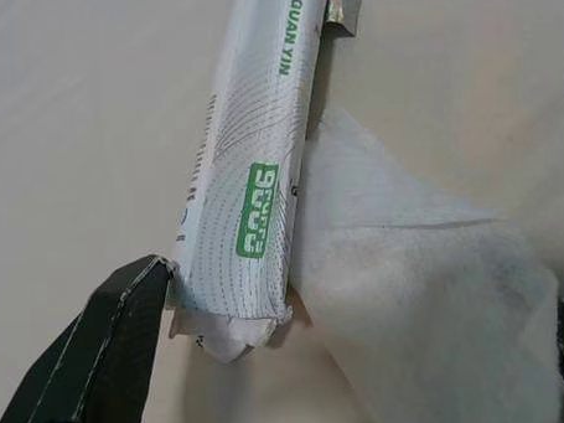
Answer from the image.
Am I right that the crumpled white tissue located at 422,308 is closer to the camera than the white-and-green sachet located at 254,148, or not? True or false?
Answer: True
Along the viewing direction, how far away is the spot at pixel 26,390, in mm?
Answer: 73 mm
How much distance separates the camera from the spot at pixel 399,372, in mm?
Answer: 92 mm
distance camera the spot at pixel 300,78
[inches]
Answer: 4.9 in
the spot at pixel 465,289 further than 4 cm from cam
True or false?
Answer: True
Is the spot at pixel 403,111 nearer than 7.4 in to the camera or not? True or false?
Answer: True
